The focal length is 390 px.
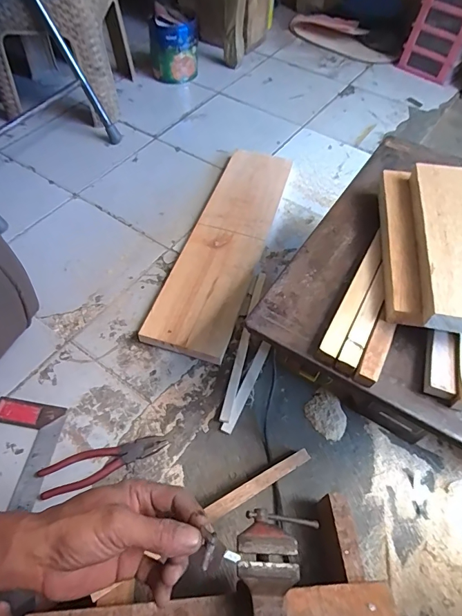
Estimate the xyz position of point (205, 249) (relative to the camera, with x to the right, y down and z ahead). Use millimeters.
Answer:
(-56, -121, 826)

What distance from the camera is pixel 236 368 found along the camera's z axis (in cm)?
70.1

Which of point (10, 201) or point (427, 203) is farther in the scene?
point (10, 201)

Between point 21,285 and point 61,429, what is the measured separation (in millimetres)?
242

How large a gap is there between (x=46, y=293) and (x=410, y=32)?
134.4 centimetres

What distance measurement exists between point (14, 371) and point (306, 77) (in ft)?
4.117

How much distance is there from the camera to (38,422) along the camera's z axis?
614mm

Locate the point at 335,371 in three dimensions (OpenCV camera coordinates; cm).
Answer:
(12.0, 7.5, 45.7)

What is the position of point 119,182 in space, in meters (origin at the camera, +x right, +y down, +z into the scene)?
(-0.288, -0.319, 0.998)

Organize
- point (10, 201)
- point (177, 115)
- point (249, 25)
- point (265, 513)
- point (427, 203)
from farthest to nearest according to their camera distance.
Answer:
1. point (249, 25)
2. point (177, 115)
3. point (10, 201)
4. point (427, 203)
5. point (265, 513)

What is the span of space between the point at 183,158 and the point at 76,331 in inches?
22.87

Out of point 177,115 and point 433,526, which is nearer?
point 433,526

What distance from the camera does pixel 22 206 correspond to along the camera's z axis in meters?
0.886

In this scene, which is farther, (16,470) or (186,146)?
(186,146)

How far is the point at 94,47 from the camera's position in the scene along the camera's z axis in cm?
99.3

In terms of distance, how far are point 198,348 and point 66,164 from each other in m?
0.662

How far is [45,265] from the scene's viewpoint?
813 mm

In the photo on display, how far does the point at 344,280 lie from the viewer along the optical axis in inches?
20.74

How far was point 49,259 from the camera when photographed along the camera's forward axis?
2.698 feet

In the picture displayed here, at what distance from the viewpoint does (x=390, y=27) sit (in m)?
1.385

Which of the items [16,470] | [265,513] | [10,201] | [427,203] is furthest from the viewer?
[10,201]

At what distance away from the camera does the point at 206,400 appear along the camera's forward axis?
2.209ft

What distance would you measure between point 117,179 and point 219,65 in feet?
2.055
